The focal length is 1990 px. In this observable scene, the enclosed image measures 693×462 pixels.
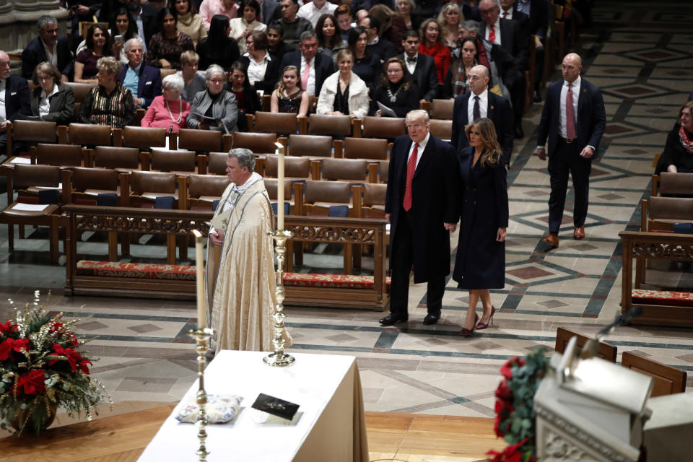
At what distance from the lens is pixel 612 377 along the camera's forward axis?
526 centimetres

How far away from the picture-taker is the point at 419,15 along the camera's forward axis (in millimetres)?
24484

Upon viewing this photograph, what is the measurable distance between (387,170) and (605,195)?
3913mm

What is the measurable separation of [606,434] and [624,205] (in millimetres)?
14987

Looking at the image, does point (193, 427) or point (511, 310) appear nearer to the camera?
point (193, 427)

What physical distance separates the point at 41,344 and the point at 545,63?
56.0 feet

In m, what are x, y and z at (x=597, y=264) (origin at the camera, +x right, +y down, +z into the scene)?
(2.16, 0.29, 17.14)

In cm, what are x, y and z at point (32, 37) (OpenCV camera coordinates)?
(-400, -247, 2534)

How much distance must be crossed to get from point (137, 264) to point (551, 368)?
11.3 meters

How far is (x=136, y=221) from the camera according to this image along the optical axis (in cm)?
1619

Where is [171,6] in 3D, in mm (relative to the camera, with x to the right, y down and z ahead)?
(-2140, -2740, 24328)

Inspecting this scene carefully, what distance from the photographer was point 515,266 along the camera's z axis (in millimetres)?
17172

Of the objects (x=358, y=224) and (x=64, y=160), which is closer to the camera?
(x=358, y=224)

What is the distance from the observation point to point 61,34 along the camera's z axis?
2598 centimetres

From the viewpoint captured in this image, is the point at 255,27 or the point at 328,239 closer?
the point at 328,239

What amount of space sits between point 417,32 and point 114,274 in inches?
286

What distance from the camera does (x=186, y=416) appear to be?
7824 mm

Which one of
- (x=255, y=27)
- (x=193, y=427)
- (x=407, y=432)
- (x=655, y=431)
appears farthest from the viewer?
(x=255, y=27)

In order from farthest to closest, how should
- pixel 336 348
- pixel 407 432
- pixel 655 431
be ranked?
pixel 336 348, pixel 407 432, pixel 655 431

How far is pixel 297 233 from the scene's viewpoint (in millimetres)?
15891

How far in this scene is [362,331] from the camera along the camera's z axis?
1468 centimetres

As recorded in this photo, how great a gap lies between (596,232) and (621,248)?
83 cm

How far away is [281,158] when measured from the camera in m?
8.30
